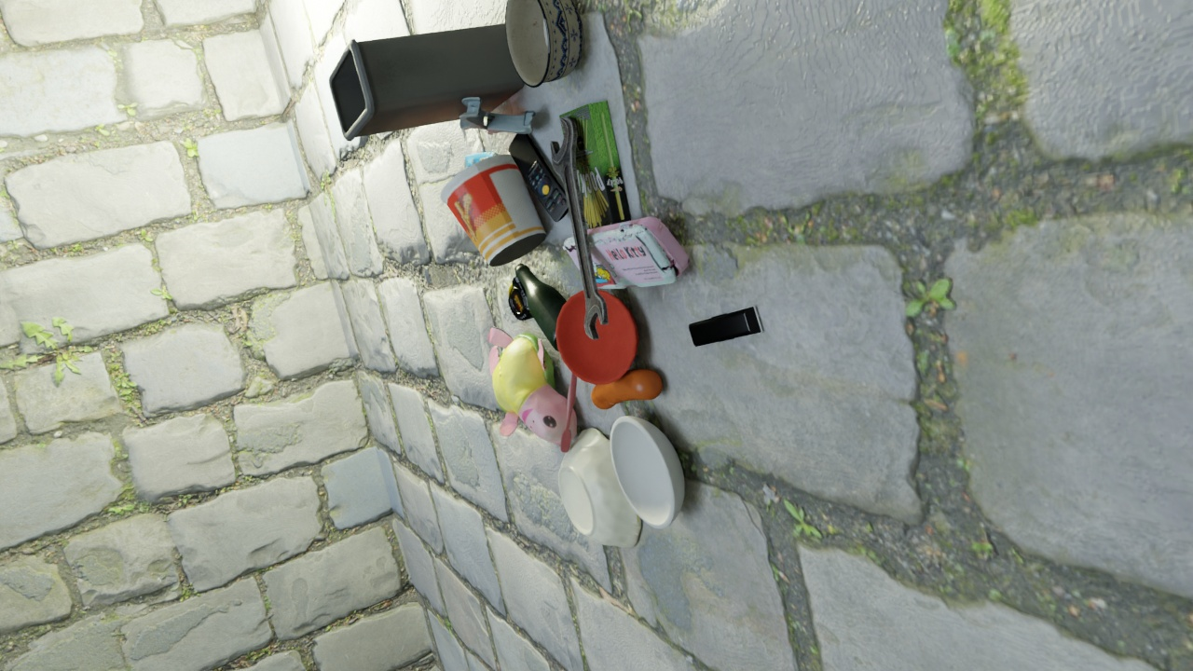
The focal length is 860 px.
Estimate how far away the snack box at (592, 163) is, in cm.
103.4
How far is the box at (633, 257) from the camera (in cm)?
99.0
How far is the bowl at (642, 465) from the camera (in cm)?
109.4
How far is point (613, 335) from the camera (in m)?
1.071
